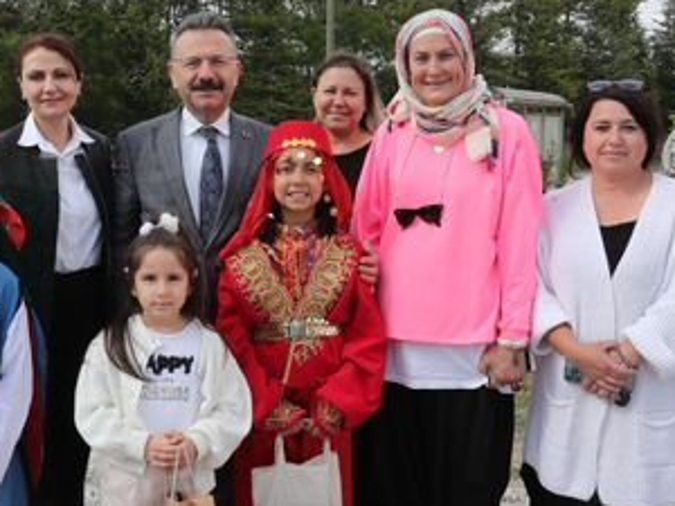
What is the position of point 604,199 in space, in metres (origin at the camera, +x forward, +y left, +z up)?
(3.00, -0.83, 0.17)

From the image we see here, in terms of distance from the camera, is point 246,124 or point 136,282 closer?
point 136,282

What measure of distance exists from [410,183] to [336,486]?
989 mm

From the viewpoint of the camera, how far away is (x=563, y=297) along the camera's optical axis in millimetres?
2969

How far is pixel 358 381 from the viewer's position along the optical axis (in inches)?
115

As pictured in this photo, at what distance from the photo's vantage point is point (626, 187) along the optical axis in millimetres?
2971

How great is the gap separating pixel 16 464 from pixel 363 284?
1.20 metres

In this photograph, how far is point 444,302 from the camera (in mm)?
2960

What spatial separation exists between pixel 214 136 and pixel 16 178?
2.26ft

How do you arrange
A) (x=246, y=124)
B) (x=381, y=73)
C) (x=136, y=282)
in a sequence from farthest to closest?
(x=381, y=73) → (x=246, y=124) → (x=136, y=282)

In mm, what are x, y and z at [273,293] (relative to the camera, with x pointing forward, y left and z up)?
(2910, 201, -127)

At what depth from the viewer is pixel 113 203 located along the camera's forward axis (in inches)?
127

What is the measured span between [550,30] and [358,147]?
109ft

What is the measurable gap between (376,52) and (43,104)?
29038 millimetres

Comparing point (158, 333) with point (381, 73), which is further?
point (381, 73)

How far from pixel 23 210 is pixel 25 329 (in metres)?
0.49

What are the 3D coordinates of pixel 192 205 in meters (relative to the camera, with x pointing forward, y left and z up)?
(3.19, 0.50, 0.16)

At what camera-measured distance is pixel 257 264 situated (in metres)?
2.91

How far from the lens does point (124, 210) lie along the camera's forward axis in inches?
127

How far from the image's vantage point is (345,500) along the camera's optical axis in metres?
3.10

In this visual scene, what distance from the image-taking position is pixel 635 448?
9.40 feet

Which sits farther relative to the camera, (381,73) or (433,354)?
(381,73)

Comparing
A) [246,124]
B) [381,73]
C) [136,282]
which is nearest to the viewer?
[136,282]
